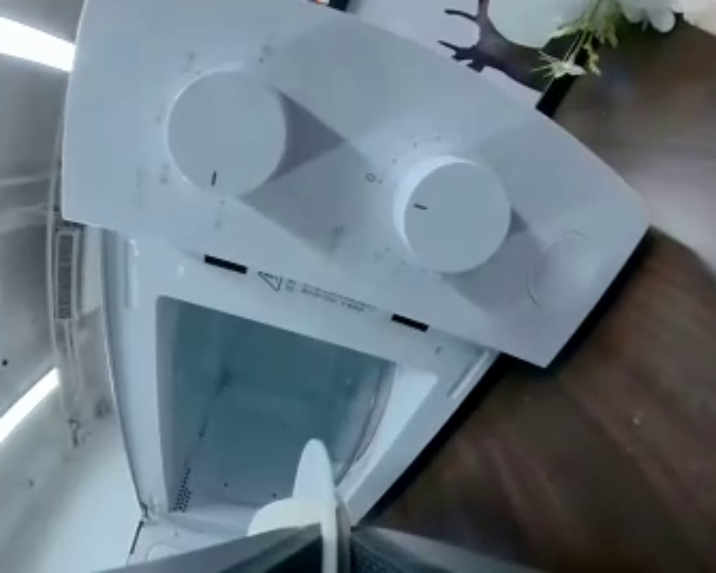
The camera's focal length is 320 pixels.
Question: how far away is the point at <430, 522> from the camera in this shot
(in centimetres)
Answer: 20.7 cm

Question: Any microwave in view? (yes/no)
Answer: Yes

